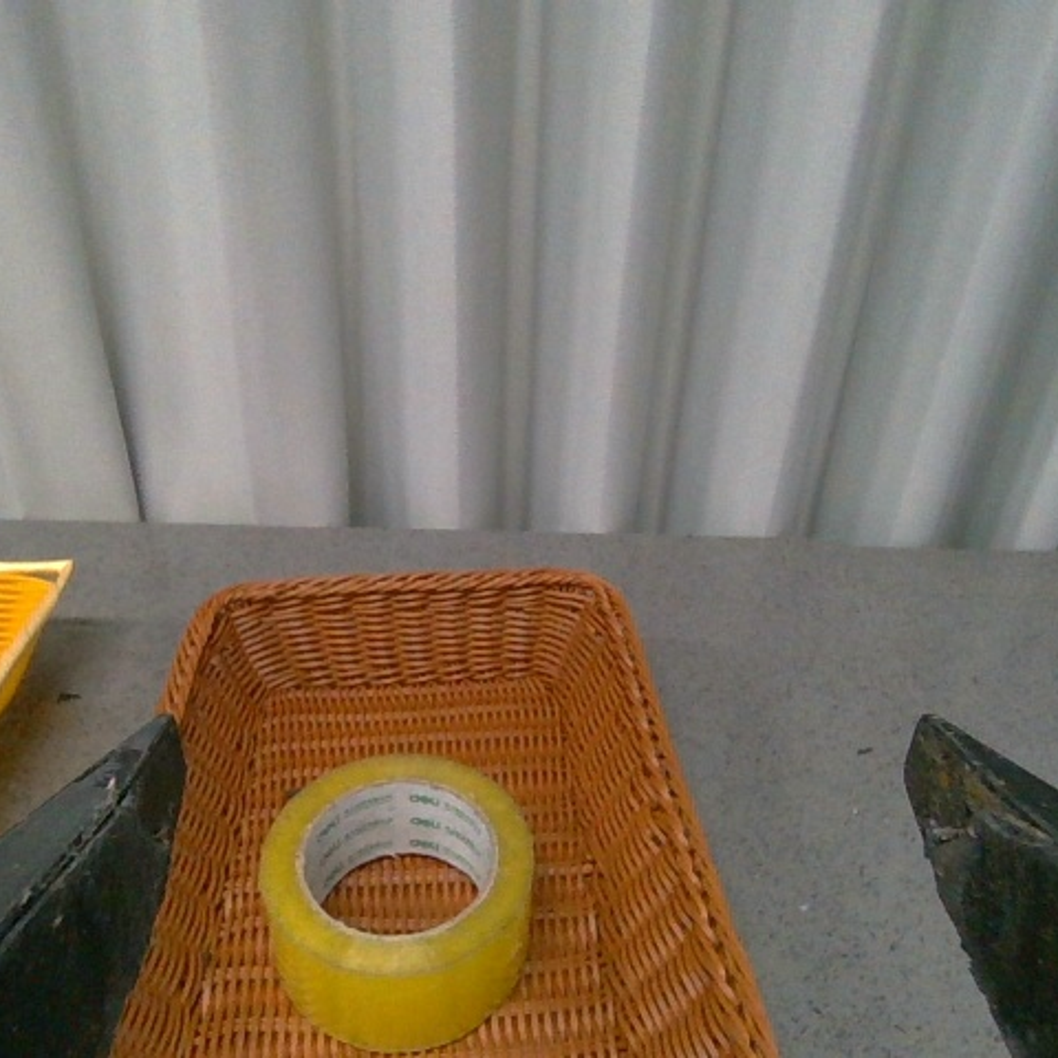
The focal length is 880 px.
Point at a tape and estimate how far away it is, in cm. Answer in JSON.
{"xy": [417, 990], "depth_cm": 32.0}
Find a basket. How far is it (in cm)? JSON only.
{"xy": [510, 673], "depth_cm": 52.8}
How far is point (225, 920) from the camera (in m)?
0.389
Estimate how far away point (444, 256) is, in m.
0.606
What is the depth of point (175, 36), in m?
0.529
